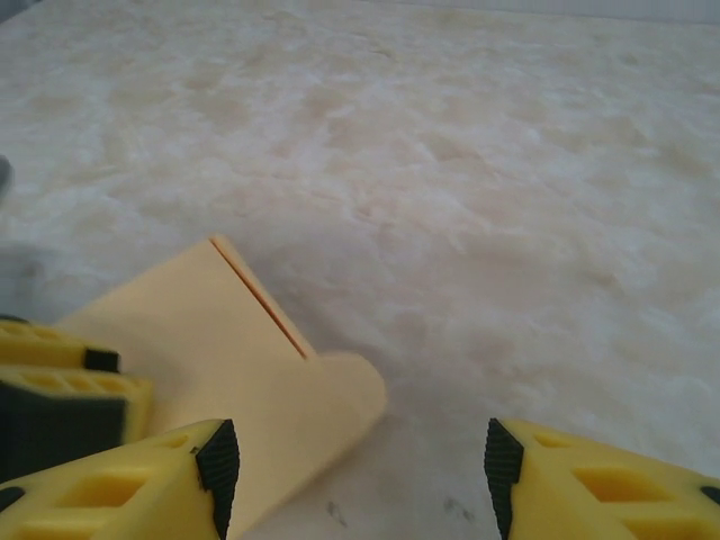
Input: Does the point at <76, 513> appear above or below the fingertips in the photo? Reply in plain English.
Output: In the photo, the point at <76, 513> is below the fingertips.
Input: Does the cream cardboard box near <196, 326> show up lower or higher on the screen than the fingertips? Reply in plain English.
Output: In the shot, the cream cardboard box near <196, 326> appears higher than the fingertips.
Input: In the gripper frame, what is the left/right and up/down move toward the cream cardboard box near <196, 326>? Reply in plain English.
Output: The in-plane displacement from the gripper axis to the cream cardboard box near <196, 326> amounts to 0.075m to the left and 0.037m down.
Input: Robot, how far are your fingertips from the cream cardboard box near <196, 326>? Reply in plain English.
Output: The separation between the fingertips and the cream cardboard box near <196, 326> measures 0.133m.
